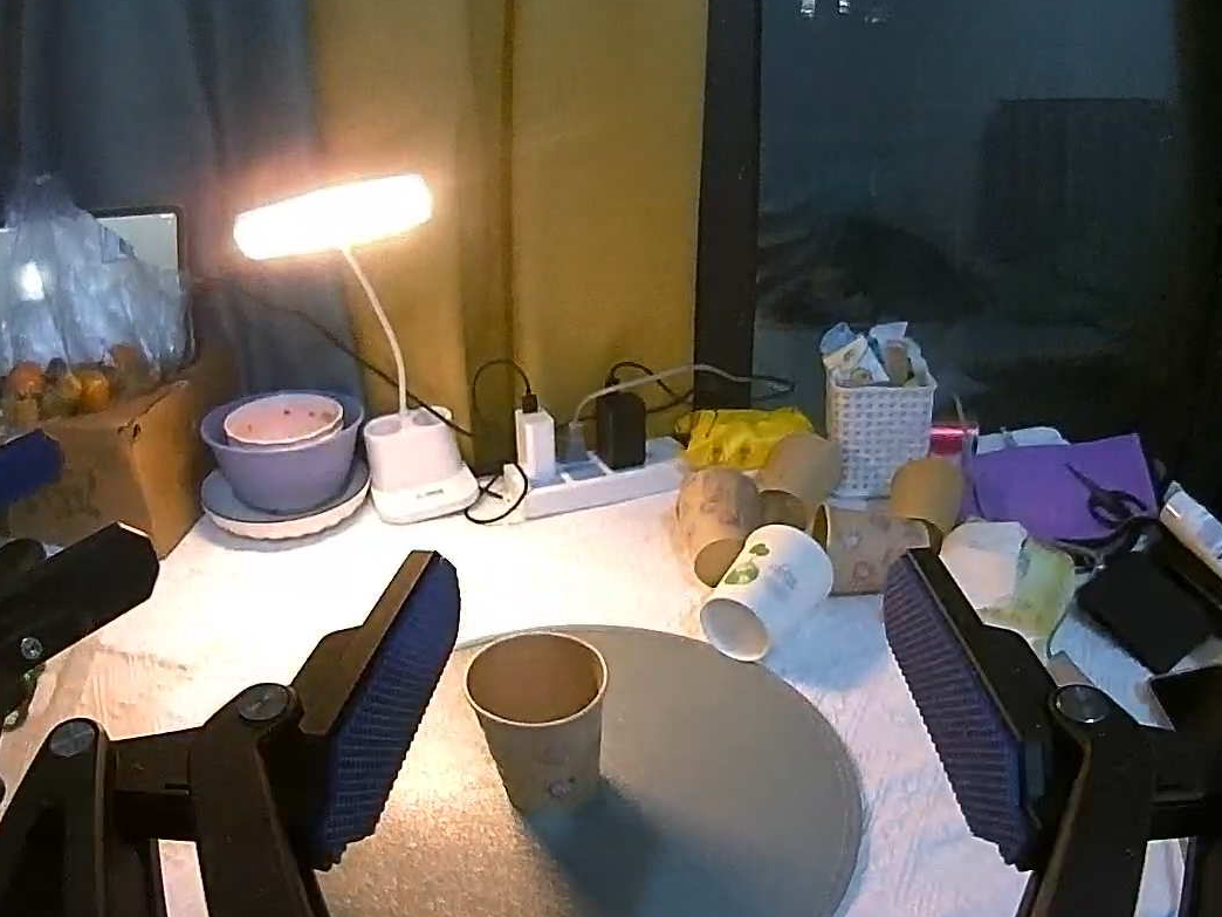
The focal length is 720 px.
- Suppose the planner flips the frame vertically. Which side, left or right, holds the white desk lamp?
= left
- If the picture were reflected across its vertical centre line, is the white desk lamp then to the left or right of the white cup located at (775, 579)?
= right
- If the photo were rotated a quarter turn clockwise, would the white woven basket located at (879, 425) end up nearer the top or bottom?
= bottom
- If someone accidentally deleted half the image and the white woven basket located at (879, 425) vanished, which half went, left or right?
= right
